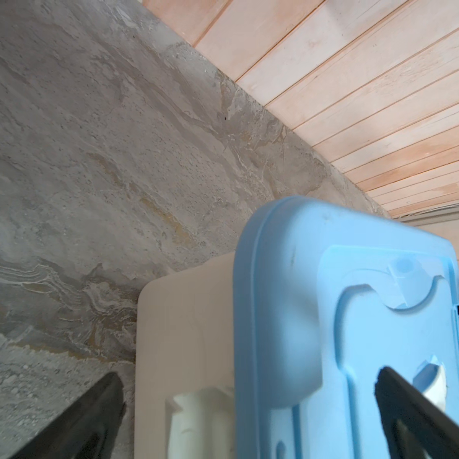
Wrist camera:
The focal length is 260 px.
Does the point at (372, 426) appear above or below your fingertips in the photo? Below
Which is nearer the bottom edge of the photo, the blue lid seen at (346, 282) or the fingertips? The fingertips
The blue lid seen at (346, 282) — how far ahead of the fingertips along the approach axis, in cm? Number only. 4.2
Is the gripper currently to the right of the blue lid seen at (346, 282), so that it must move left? No
